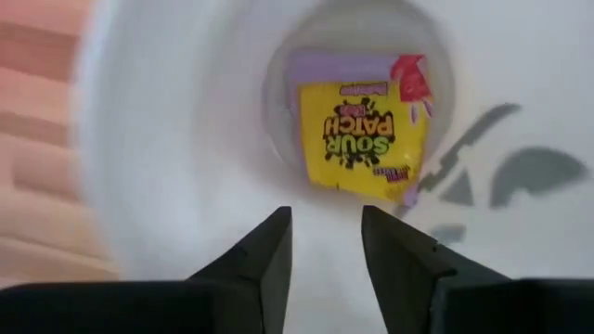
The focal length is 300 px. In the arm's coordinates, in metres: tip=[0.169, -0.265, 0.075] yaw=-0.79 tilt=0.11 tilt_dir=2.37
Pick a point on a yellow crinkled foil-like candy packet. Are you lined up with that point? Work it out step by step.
Yellow crinkled foil-like candy packet: at (362, 139)
Going straight down, the gripper lands at: (334, 162)
Offset right in the picture ~ 0.014 m
Offset up in the picture ~ 0.013 m
Picture right, in the arm's axes = (cos(yaw), sin(yaw)) = (cos(-0.79), sin(-0.79)) = (0.704, -0.710)
Picture up, in the arm's axes = (-sin(yaw), cos(yaw)) = (0.710, 0.704)
Move = offset right * picture right + offset up * picture up = 0.014 * (0.704, -0.710) + 0.013 * (0.710, 0.704) = (0.019, -0.001) m
Goal = tip + move = (0.169, -0.265) + (0.019, -0.001) = (0.188, -0.266) m
Distance to move = sqrt(0.019**2 + (-0.001)**2) = 0.019 m
Lined up (within 0.02 m)? 0.019 < 0.02, so yes
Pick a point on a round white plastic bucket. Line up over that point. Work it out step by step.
Round white plastic bucket: at (168, 139)
Going straight down, the gripper lands at: (334, 162)
Offset right in the picture ~ -0.106 m
Offset up in the picture ~ 0.005 m
Picture right, in the arm's axes = (cos(yaw), sin(yaw)) = (cos(-0.79), sin(-0.79)) = (0.704, -0.710)
Picture up, in the arm's axes = (-sin(yaw), cos(yaw)) = (0.710, 0.704)
Move = offset right * picture right + offset up * picture up = -0.106 * (0.704, -0.710) + 0.005 * (0.710, 0.704) = (-0.071, 0.079) m
Goal = tip + move = (0.169, -0.265) + (-0.071, 0.079) = (0.098, -0.186) m
Distance to move = sqrt((-0.071)**2 + 0.079**2) = 0.106 m
Lined up to begin with (within 0.02 m)? 0.106 >= 0.02, so no
